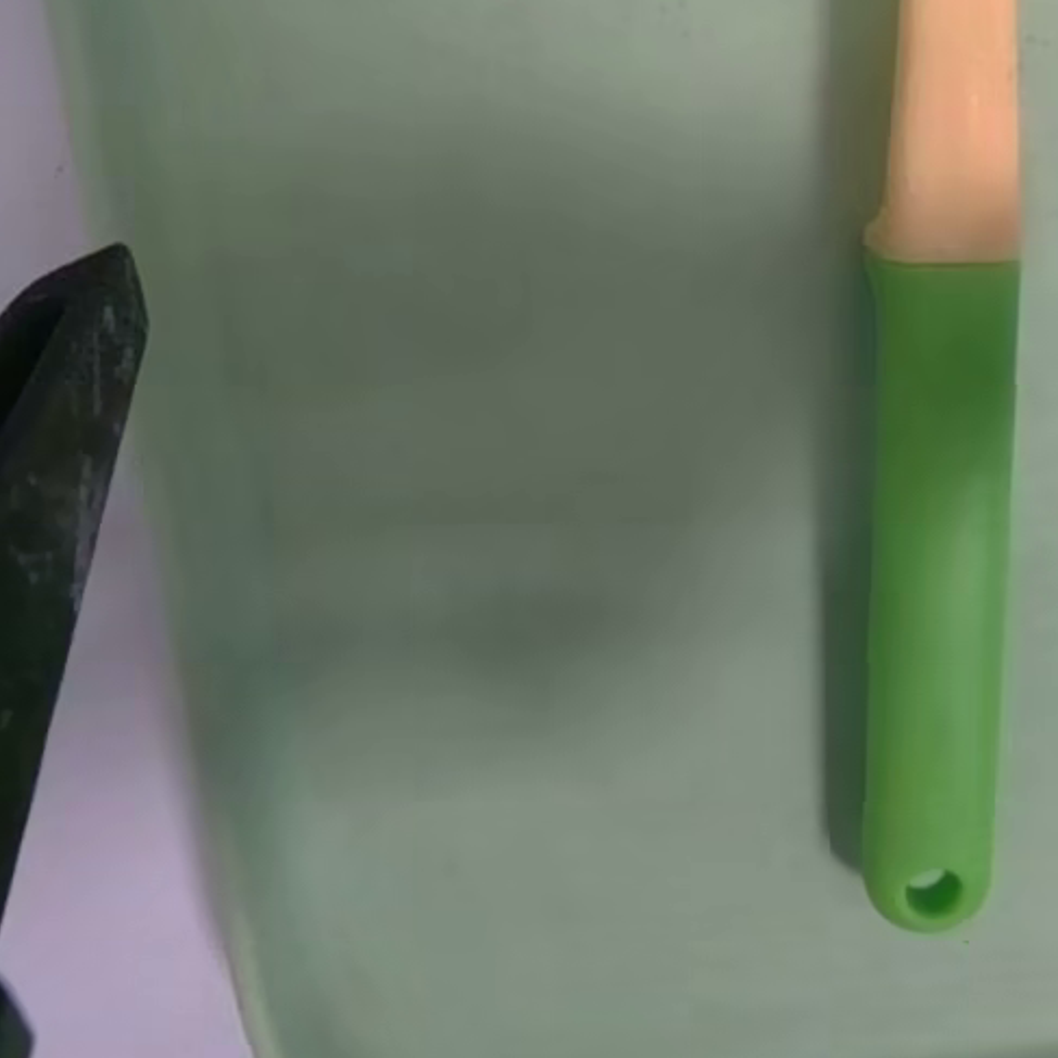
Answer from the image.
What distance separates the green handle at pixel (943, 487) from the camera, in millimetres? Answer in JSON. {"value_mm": 142}
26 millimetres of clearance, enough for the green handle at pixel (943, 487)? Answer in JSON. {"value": true}
